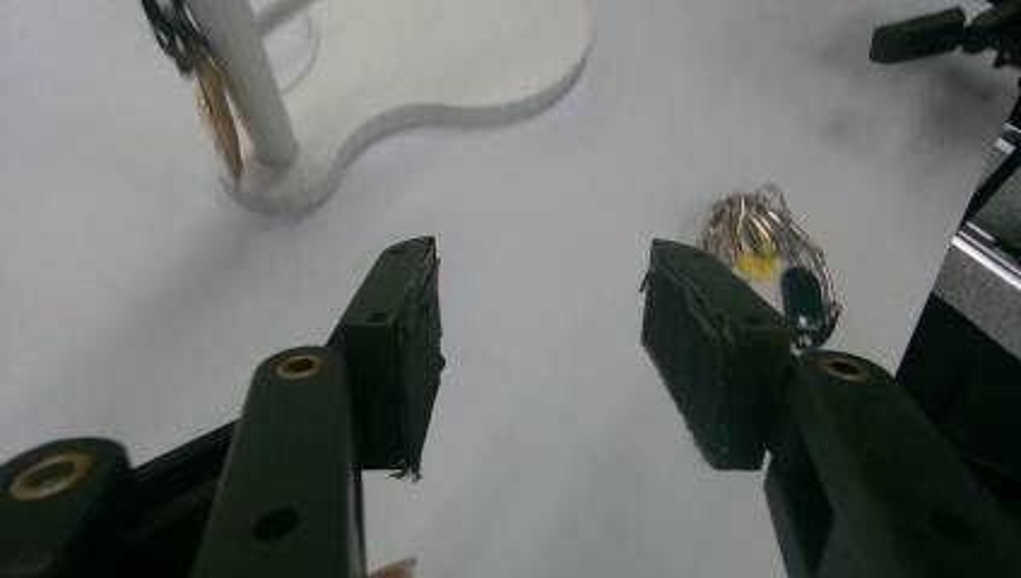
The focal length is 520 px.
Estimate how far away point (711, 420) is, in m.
0.085
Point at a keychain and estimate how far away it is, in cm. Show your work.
Position in the image: (752, 234)
Edges: (725, 201), (836, 318)
Span in pixels = sqrt((836 - 725)^2 + (318 - 201)^2) = 161 px
Real span ≈ 8.5 cm
Depth = focal length * real span / span in pixels = 520 * 8.5 / 161 = 27.5 cm
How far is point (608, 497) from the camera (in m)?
0.227
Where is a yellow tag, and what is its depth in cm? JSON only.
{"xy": [757, 266], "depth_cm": 28.1}
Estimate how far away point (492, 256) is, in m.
0.261
